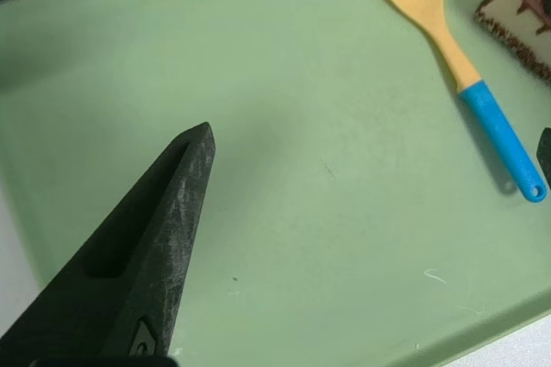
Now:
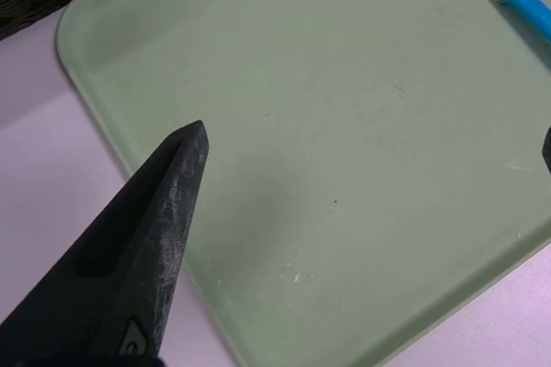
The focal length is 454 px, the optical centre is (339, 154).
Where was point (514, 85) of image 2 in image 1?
[452, 189]
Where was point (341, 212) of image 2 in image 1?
[239, 294]
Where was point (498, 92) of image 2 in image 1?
[433, 194]
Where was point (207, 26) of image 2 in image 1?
[134, 65]
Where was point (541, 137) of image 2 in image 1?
[467, 249]
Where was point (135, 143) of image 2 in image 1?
[32, 183]
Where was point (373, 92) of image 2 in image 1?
[300, 171]
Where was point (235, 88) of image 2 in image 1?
[152, 140]
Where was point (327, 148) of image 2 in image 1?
[238, 223]
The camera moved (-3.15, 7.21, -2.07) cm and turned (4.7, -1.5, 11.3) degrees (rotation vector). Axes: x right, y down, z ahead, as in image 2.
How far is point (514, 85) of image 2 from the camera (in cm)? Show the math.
Same point in image 1: (452, 189)
Lens distortion: small
Corrected for the turn = (452, 189) rotated by (-4.7, 1.5, -11.3) degrees = (474, 202)
Parallax in y = 202 - 85 = 117 px
Pixels from centre = 202 - 154 = 48 px
Depth = (focal length * move down - pixels from centre * move ahead) / parallax = (454 * 7.21 - 48 * (-2.07)) / 117 = (3273.34 - (-99.36)) / 117 = 3372.7 / 117 = 28.8 cm
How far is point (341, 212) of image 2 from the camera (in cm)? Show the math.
Same point in image 1: (239, 294)
Lens distortion: small
Corrected for the turn = (239, 294) rotated by (-4.7, 1.5, -11.3) degrees = (282, 351)
Parallax in y = 351 - 212 = 139 px
Pixels from centre = 351 - 154 = 197 px
Depth = (focal length * move down - pixels from centre * move ahead) / parallax = (454 * 7.21 - 197 * (-2.07)) / 139 = (3273.34 - (-407.79)) / 139 = 3681.13 / 139 = 26.5 cm
